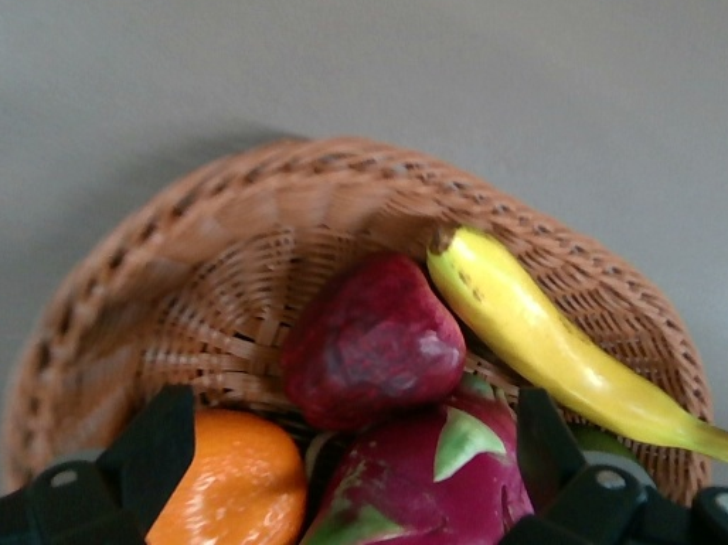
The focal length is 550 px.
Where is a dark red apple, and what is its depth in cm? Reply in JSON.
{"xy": [371, 340], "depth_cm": 21.9}
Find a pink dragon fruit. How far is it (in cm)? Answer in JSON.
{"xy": [428, 474], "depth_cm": 20.7}
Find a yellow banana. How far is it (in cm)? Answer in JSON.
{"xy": [555, 347], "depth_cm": 25.7}
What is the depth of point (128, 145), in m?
0.249
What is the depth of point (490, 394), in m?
0.257
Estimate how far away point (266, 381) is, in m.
0.253
